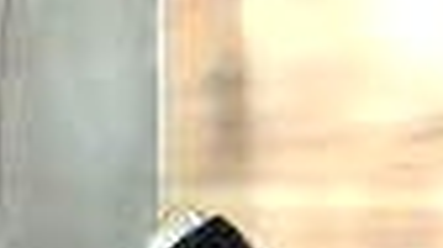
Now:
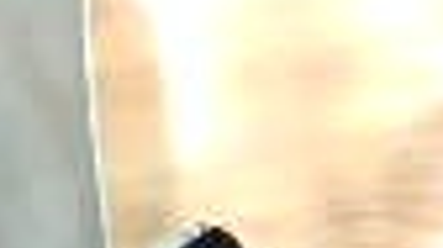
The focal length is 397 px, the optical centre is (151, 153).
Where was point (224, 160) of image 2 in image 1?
[298, 72]
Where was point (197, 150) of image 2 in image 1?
[269, 60]
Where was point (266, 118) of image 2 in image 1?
[346, 30]
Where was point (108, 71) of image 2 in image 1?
out of view
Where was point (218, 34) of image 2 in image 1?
out of view
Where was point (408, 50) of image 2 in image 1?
out of view
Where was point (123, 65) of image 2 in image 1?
out of view
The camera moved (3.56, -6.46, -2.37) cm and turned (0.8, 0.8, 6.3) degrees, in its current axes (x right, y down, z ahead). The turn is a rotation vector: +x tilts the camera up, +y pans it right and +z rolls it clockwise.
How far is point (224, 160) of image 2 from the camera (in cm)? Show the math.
Match in image 1: (298, 72)
Lens distortion: too large to triangulate
Depth: about 27.3 cm
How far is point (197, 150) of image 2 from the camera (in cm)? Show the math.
Match in image 1: (269, 60)
Lens distortion: too large to triangulate
Depth: about 28.2 cm
